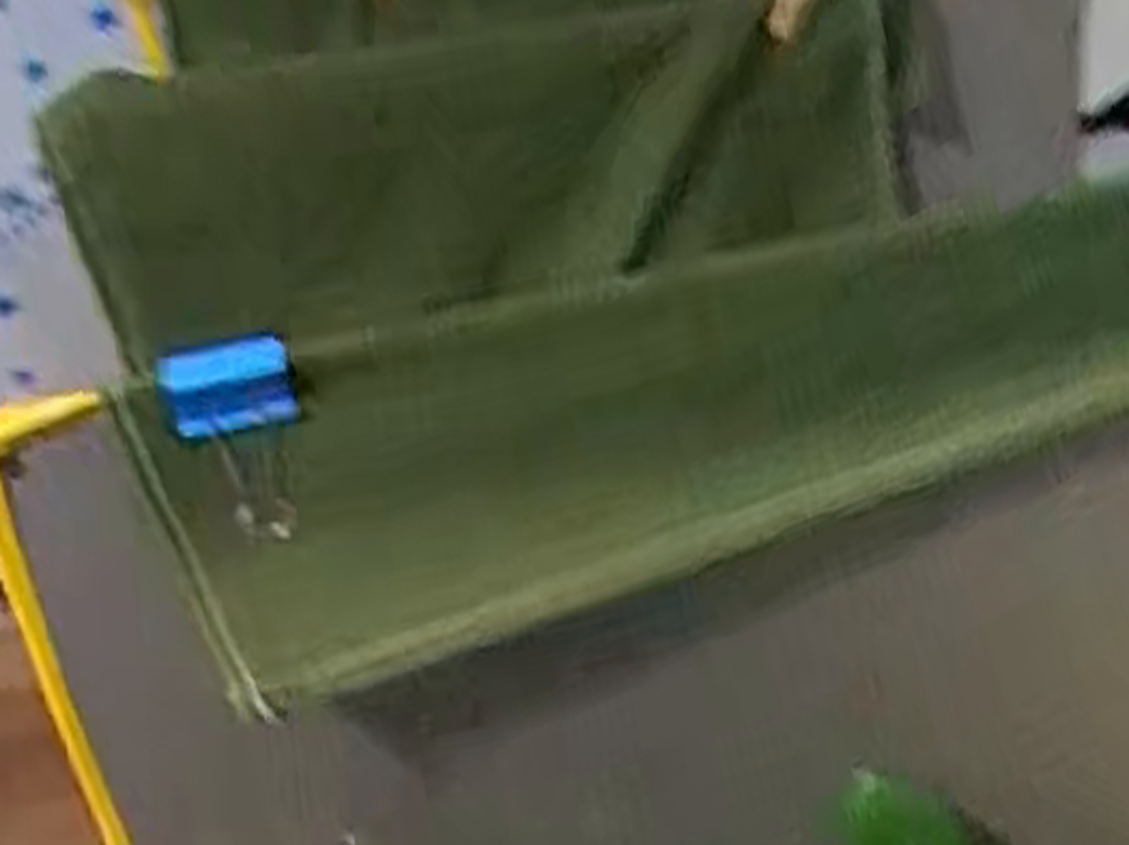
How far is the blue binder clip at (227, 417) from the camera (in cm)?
44.3
